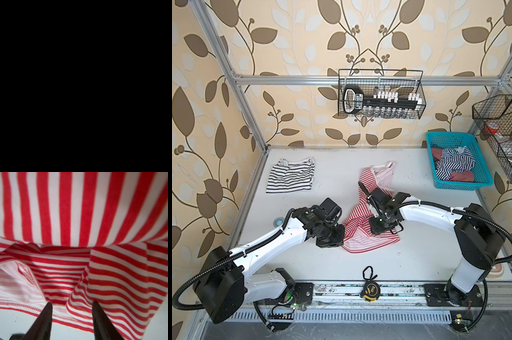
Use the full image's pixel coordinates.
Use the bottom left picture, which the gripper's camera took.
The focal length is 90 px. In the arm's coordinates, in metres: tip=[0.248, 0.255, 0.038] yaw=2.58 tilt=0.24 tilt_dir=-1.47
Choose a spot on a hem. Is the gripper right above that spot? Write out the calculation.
Hem: pixel (21, 304)
Going straight down, the gripper lands at: (72, 298)
Offset right in the image: about -0.079 m
Offset up in the image: about -0.033 m
Image right, in the arm's axes = (cos(yaw), sin(yaw)) = (cos(2.58), sin(2.58)) = (-0.846, 0.533)
Image up, in the arm's axes = (-sin(yaw), cos(yaw)) = (-0.533, -0.846)
Move = offset right * image right + offset up * image up = -0.079 * (-0.846, 0.533) + (-0.033) * (-0.533, -0.846) = (0.084, -0.014) m
Target = tip + move = (0.248, 0.255) + (0.084, -0.014) = (0.332, 0.241) m
Distance to move = sqrt(0.084^2 + (-0.014)^2) = 0.085 m
Lined up (within 0.02 m)? 0.085 >= 0.02, so no
